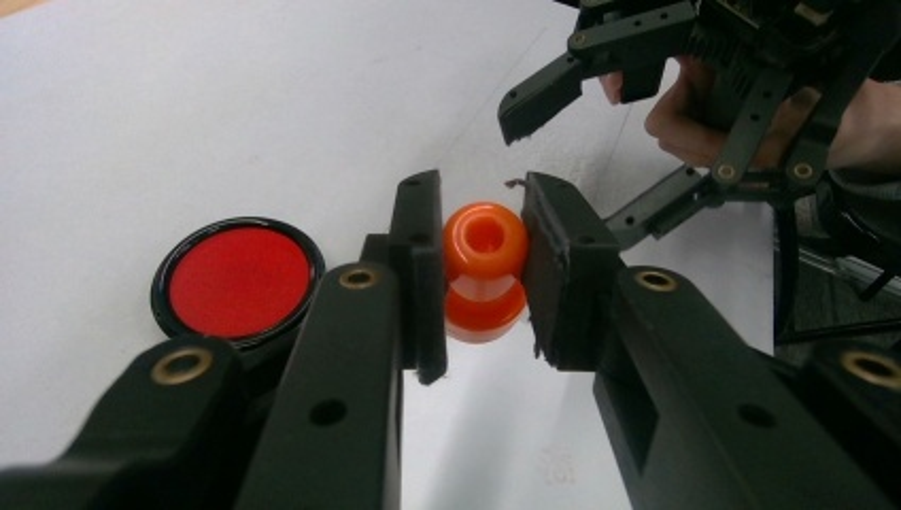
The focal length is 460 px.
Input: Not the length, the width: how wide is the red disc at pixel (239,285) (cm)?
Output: 5.5
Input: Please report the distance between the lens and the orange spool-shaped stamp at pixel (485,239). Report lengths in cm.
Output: 10.8
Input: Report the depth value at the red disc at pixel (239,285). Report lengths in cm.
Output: 19.2
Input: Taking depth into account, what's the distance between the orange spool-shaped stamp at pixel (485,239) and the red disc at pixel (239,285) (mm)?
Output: 128
